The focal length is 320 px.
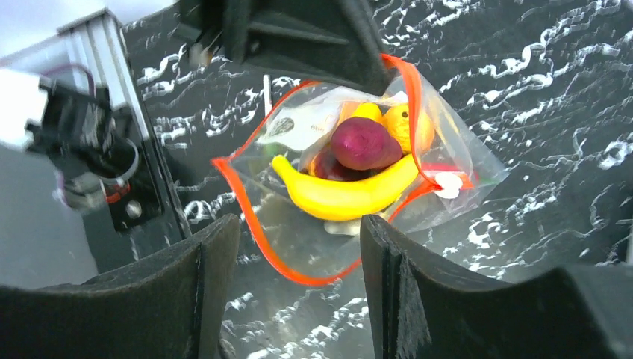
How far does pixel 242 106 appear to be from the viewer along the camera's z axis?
1.568 feet

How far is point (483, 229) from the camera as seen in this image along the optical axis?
384 mm

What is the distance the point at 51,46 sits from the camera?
566mm

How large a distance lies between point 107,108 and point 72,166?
76mm

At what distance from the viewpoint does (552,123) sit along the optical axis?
416 mm

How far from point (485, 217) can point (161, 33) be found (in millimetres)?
575

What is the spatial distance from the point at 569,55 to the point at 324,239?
42.4 centimetres

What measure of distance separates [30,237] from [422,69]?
0.603 meters

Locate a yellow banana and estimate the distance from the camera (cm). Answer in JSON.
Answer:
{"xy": [345, 195], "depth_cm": 30.3}

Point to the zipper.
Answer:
(258,228)

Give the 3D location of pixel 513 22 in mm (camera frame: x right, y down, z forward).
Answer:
(291, -236, 472)

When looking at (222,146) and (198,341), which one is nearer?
(198,341)

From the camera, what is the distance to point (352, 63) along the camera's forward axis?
165mm

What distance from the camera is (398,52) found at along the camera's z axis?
1.566ft

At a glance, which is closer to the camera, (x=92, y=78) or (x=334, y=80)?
(x=334, y=80)

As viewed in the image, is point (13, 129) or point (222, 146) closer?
point (13, 129)

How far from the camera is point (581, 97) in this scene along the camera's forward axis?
42.3 cm

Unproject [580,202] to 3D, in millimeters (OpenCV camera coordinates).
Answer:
(314, 23, 381)

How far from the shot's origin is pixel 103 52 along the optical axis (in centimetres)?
54.8
